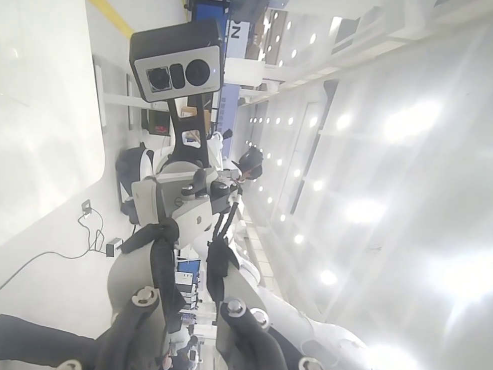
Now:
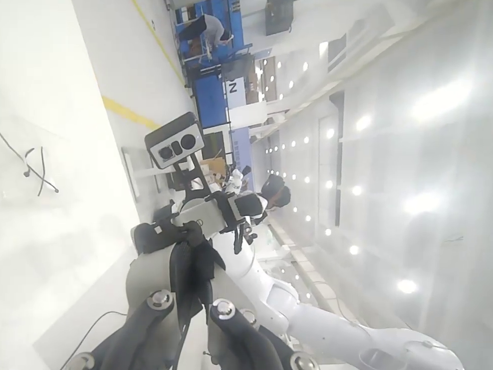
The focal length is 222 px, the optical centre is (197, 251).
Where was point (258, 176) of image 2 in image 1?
[236, 143]
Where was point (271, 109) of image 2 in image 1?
[268, 74]
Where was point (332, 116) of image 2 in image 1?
[320, 104]
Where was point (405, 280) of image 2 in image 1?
[328, 273]
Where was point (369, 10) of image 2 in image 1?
out of view
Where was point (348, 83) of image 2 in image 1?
[345, 74]
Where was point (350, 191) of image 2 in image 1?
[312, 184]
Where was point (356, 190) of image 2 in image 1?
[317, 185]
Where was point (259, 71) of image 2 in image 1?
[267, 24]
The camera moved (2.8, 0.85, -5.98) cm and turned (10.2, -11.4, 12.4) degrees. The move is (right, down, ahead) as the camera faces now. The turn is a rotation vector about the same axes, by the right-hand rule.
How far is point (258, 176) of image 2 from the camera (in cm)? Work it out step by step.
Match in image 1: (236, 143)
Lens distortion: small
Corrected for the turn = (236, 143) rotated by (-10.2, 11.4, -12.4) degrees = (259, 174)
Disparity in y = 174 - 176 = -2 px, too small to triangulate
Estimated depth ≈ 671.2 cm
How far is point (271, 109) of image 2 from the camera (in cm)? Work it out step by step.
Match in image 1: (268, 74)
Lens distortion: small
Corrected for the turn = (268, 74) rotated by (-10.2, 11.4, -12.4) degrees = (273, 108)
Disparity in x = 273 - 271 = 2 px, too small to triangulate
Estimated depth ≈ 599.1 cm
